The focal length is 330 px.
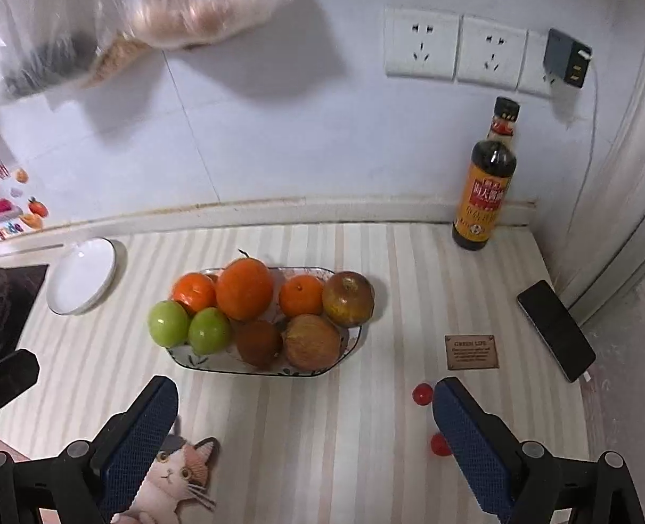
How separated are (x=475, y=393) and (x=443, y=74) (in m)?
0.394

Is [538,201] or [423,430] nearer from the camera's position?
[423,430]

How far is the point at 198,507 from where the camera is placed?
0.950 feet

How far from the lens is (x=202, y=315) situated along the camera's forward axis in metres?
0.391

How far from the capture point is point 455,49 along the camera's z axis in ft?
1.002

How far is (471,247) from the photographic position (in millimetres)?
484

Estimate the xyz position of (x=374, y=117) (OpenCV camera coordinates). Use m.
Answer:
(0.070, -0.190, 0.400)

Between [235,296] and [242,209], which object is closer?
[235,296]

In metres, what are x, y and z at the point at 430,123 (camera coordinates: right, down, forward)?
(0.146, -0.187, 0.400)

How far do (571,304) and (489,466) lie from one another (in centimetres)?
56.7

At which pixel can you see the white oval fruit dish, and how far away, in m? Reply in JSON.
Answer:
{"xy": [199, 363], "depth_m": 0.390}

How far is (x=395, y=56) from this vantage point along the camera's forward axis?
32.5cm

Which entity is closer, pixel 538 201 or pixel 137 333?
pixel 137 333

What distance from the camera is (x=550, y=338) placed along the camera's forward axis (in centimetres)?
38.0

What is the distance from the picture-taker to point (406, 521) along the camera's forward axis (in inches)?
10.73

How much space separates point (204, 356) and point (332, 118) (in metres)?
0.356

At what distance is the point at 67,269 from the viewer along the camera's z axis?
0.523 metres

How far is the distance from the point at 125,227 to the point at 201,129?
0.284 meters
